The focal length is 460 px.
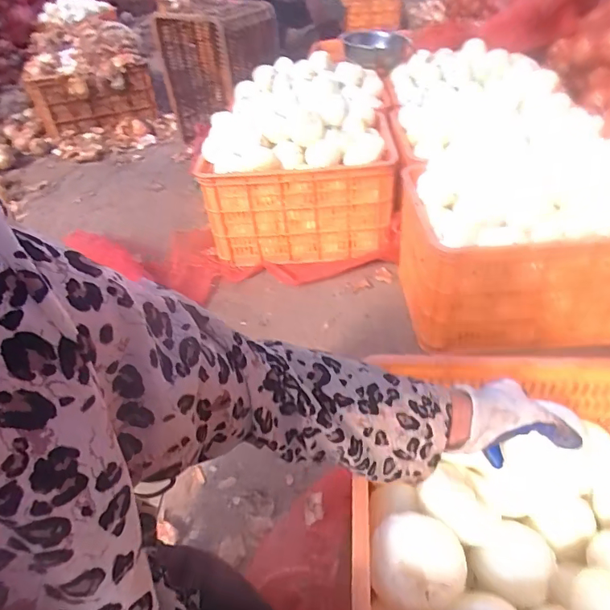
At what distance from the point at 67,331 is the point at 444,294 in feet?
2.675

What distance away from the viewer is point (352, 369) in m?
0.425

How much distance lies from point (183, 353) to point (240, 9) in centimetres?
146.9

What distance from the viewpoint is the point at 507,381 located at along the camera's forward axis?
52.0 centimetres

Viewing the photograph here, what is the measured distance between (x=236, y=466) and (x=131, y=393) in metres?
0.677

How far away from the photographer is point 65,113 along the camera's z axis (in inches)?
73.51

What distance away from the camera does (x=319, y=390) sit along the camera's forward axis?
0.397 meters

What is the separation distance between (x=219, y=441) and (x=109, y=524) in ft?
0.436

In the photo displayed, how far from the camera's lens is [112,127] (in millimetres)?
1888

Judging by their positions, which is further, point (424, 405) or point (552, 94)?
point (552, 94)

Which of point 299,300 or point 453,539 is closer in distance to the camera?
point 453,539

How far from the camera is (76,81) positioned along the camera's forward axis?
5.705 ft

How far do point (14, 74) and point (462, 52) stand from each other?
6.687 feet

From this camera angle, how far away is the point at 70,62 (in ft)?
5.668

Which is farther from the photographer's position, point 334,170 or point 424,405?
point 334,170

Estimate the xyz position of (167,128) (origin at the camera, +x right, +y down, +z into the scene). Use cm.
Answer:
(-58.5, -75.4, 193.0)

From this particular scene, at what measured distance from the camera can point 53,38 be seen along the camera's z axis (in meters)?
1.894

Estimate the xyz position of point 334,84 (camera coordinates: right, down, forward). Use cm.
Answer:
(9.1, -68.1, 139.4)

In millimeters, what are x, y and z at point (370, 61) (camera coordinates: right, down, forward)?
(213, -790, 1460)

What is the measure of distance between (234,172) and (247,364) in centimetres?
84.4

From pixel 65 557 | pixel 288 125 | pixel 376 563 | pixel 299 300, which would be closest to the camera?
pixel 65 557

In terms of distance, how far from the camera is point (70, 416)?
19.1 cm

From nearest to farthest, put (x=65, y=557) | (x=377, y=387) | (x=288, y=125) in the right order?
1. (x=65, y=557)
2. (x=377, y=387)
3. (x=288, y=125)
